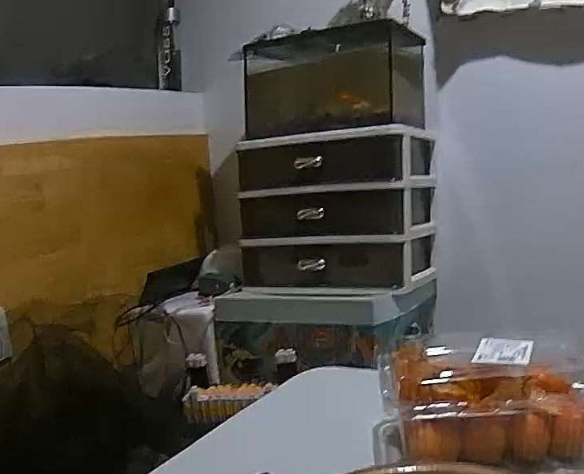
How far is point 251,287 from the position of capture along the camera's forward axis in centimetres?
115.3

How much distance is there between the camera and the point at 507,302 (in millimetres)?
1131

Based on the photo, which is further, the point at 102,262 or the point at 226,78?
the point at 226,78

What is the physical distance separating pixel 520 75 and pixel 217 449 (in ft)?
3.027

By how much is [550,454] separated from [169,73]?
129.5 cm

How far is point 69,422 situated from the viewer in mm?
794

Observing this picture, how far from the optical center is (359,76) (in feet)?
3.459

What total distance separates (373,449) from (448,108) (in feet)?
2.860

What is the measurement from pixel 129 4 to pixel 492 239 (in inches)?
39.45

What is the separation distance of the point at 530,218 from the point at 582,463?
31.24 inches

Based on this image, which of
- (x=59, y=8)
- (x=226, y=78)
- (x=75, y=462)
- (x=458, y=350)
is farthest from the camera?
(x=226, y=78)

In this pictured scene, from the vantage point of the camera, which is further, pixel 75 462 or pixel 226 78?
pixel 226 78

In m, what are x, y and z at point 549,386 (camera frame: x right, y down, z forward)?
(0.187, 0.106, 0.397)

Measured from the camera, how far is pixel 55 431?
79.0 centimetres

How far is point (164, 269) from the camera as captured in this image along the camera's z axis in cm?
128.1

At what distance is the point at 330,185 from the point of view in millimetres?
1053

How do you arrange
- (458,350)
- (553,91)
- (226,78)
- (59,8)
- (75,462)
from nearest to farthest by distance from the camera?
(458,350) → (75,462) → (553,91) → (59,8) → (226,78)

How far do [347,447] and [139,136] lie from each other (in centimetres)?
99.4

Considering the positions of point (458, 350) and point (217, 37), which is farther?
point (217, 37)

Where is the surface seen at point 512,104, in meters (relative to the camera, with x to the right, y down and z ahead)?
(0.406, -0.270, 1.090)

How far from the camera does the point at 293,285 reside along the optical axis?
3.619ft

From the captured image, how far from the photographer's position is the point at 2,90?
98.2cm

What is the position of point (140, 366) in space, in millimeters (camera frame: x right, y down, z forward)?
(-286, 225, 1070)
